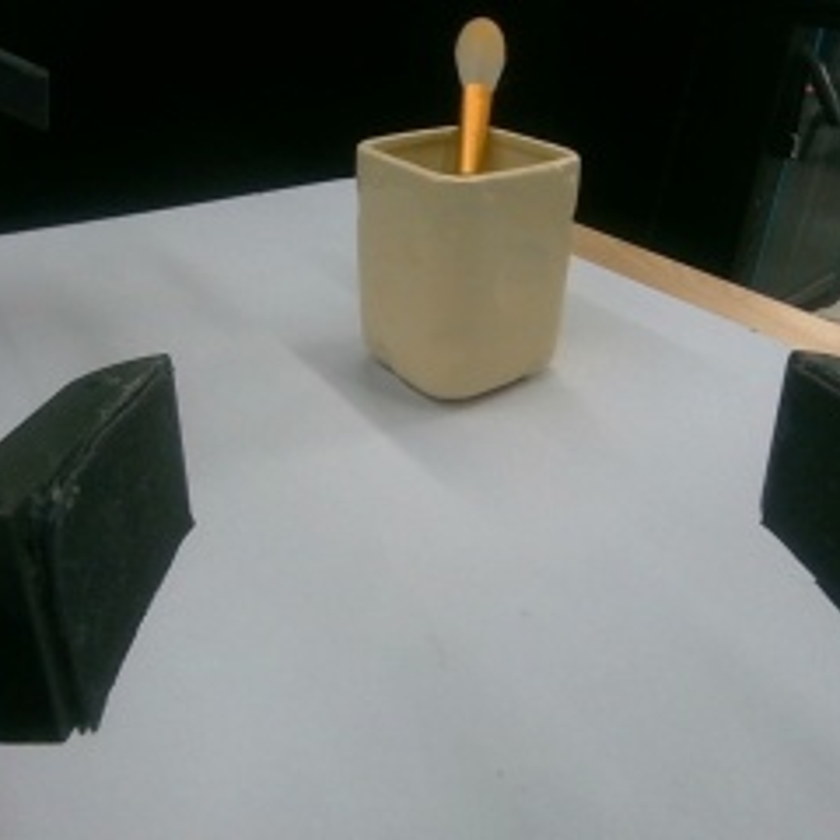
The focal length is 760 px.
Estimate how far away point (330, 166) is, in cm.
86.8
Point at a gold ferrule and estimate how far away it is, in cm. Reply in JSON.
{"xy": [477, 96], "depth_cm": 37.6}
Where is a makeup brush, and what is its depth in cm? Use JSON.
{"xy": [481, 43], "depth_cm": 37.7}
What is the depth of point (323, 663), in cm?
23.8
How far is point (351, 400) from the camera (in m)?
0.373
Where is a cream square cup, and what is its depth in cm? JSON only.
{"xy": [463, 236], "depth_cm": 31.8}
